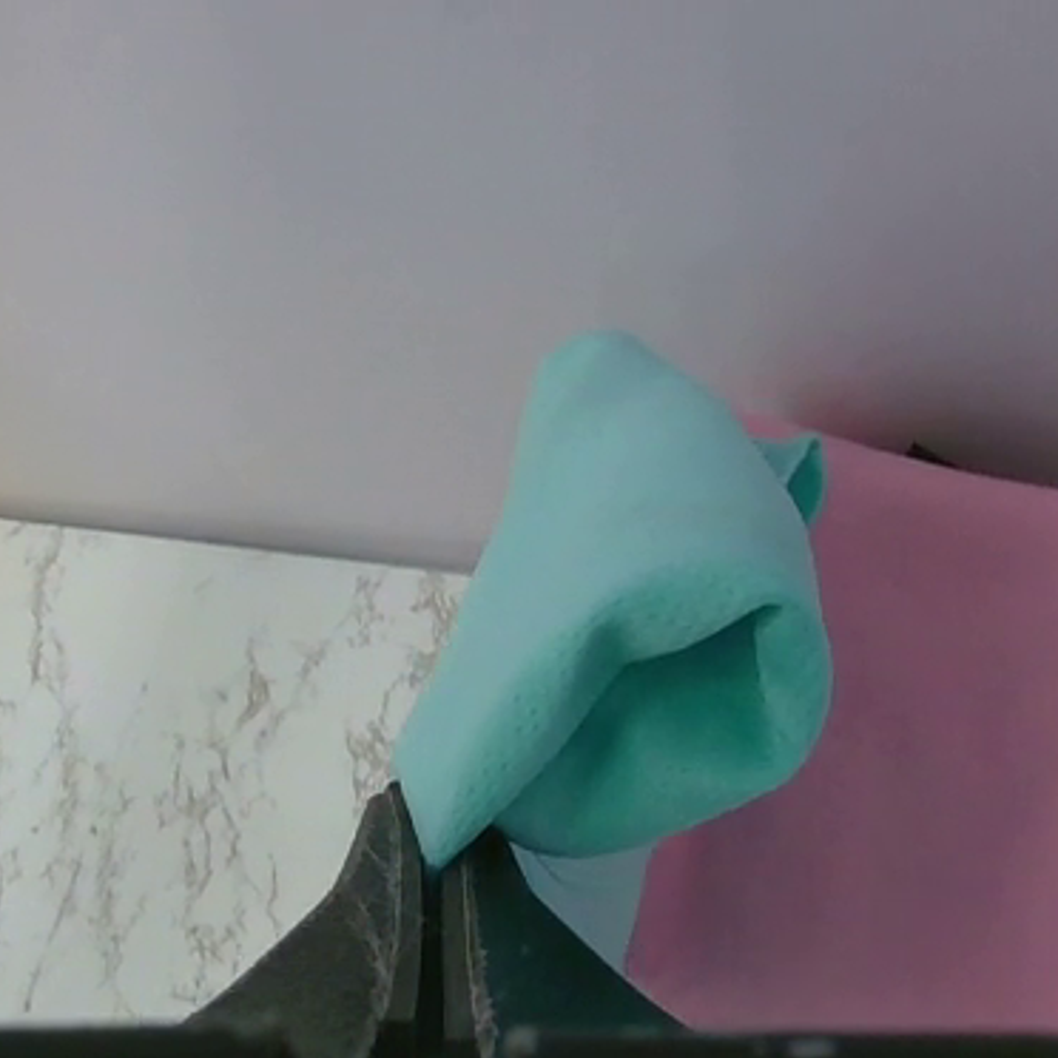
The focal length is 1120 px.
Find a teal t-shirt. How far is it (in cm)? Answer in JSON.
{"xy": [644, 629], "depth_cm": 11.9}
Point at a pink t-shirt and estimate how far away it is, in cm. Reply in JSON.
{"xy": [1028, 760], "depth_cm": 32.0}
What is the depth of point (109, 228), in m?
0.403
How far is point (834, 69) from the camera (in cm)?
26.5
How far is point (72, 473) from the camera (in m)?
0.624
